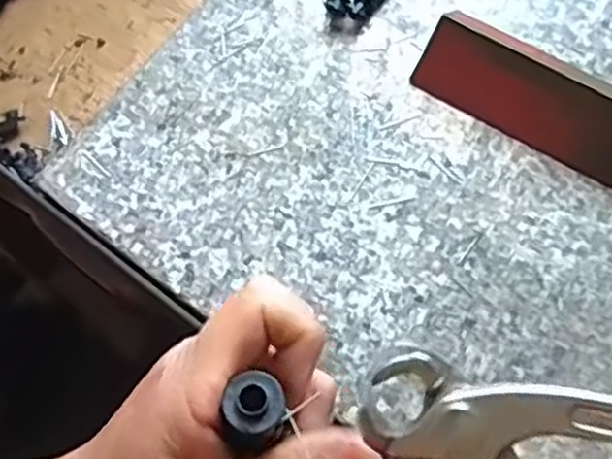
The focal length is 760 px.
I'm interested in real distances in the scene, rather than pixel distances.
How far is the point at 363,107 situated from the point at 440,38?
0.049 metres

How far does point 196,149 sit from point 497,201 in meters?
0.140

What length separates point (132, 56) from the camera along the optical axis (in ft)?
1.318

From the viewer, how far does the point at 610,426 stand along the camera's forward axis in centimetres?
20.0

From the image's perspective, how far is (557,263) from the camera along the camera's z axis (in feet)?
1.126

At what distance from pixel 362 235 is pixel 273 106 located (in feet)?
0.256

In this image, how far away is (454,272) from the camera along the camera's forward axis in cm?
34.0

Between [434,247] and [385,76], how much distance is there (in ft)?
0.298

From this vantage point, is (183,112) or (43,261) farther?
(43,261)

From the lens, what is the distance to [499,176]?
358mm

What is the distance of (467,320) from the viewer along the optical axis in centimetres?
33.3

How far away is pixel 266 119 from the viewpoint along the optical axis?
0.366 metres

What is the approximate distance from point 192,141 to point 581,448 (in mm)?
210

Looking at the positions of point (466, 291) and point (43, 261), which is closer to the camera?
point (466, 291)

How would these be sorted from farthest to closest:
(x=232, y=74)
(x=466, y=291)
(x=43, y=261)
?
(x=43, y=261) → (x=232, y=74) → (x=466, y=291)

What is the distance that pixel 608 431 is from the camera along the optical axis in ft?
0.653

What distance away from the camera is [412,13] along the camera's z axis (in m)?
0.390

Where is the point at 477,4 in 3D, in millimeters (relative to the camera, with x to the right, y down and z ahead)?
(88, -117, 394)

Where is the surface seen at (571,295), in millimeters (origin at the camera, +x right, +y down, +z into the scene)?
(112, 27, 338)

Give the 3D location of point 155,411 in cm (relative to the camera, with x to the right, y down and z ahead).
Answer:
(-4.6, 5.5, 23.5)

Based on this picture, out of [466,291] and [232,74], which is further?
[232,74]

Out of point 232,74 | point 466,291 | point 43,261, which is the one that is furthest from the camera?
point 43,261

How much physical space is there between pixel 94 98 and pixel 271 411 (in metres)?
0.229
